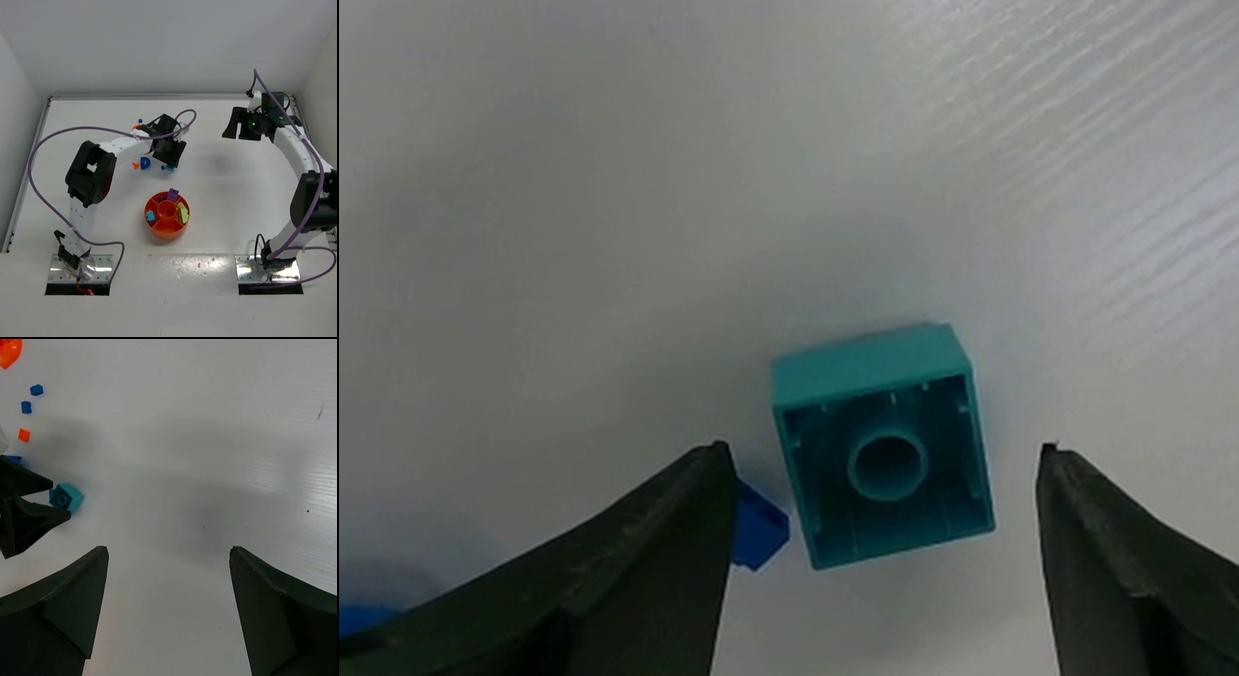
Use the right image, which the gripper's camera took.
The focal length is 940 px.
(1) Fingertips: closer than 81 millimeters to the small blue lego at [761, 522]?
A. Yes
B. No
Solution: A.
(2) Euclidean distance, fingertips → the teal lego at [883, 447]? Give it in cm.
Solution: 0.7 centimeters
